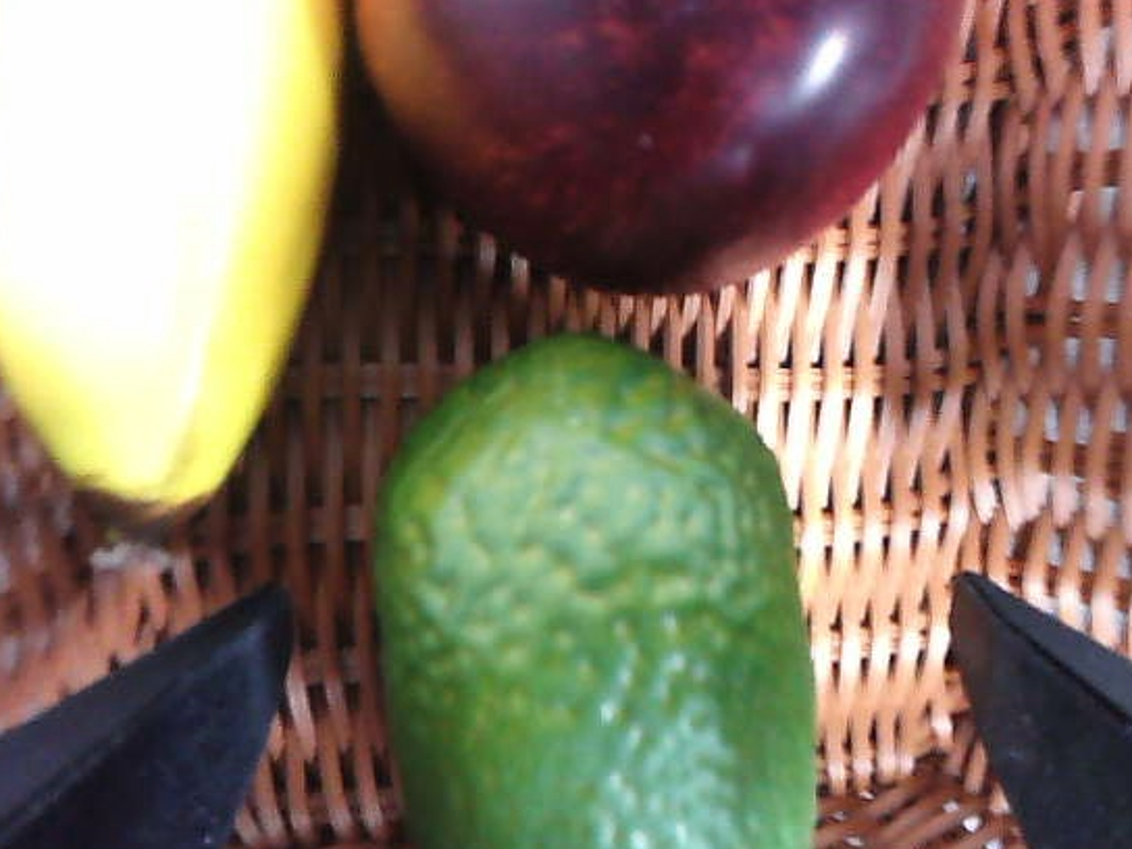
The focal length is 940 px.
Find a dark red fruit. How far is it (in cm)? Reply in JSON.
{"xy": [652, 65], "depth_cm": 8.7}
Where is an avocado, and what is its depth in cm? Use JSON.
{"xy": [592, 504], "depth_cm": 9.6}
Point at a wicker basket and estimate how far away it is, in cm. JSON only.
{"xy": [1026, 294], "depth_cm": 14.8}
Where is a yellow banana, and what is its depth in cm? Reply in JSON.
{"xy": [142, 169], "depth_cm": 9.8}
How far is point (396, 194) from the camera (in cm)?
14.0
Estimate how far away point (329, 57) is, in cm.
11.1
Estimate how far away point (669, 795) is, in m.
0.10
